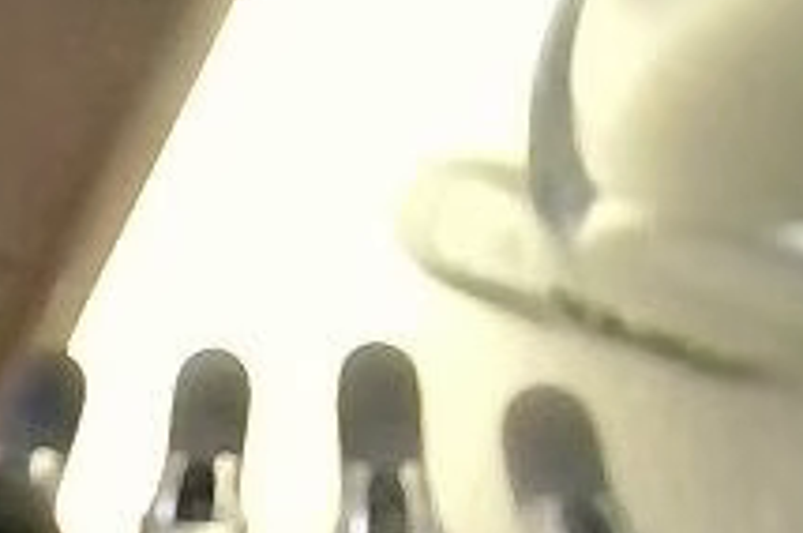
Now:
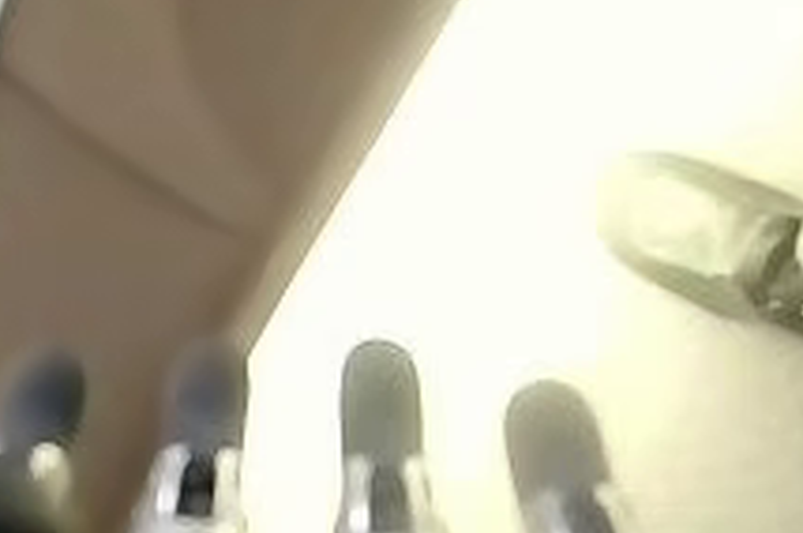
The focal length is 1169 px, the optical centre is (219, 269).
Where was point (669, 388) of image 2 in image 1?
[493, 401]
